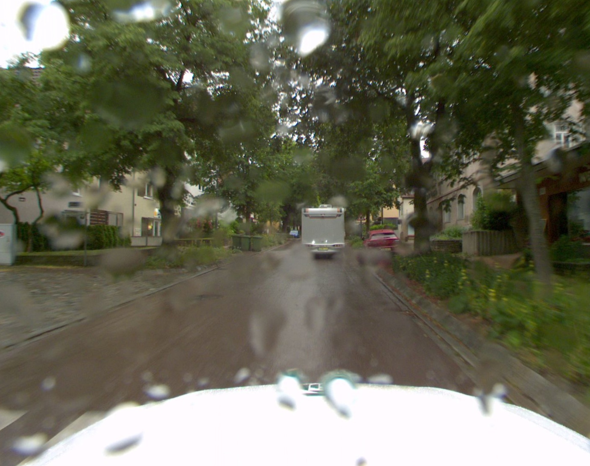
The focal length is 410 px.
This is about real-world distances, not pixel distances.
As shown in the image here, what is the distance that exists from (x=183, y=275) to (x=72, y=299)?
4.75 metres

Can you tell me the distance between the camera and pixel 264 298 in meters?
9.31

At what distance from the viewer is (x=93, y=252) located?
760 inches

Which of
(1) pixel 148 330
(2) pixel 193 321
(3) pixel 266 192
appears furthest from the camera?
(3) pixel 266 192

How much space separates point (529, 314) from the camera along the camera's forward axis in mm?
4642

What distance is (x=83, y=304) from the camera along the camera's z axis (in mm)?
9000

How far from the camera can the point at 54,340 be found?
20.4ft

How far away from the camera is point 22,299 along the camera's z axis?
31.2ft

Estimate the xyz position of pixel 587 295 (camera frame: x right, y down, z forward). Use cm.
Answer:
(358, 75, 490)

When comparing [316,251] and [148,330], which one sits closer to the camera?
[148,330]

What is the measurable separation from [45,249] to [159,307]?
14.6 metres

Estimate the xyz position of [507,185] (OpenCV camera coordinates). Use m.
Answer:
(9.60, -2.09, 18.11)

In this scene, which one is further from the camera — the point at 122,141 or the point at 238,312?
the point at 122,141

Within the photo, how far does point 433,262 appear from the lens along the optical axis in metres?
9.55

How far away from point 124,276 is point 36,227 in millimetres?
8729

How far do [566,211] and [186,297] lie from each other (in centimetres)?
1447

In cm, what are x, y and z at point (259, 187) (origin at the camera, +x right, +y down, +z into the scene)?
(-265, -345, 3203)

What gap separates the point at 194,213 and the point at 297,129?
115 feet

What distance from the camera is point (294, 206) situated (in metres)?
57.4

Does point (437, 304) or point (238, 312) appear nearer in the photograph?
point (437, 304)

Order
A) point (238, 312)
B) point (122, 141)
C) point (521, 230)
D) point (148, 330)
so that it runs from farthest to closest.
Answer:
1. point (521, 230)
2. point (122, 141)
3. point (238, 312)
4. point (148, 330)

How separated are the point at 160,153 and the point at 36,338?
8.25 m

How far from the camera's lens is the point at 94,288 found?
11333mm
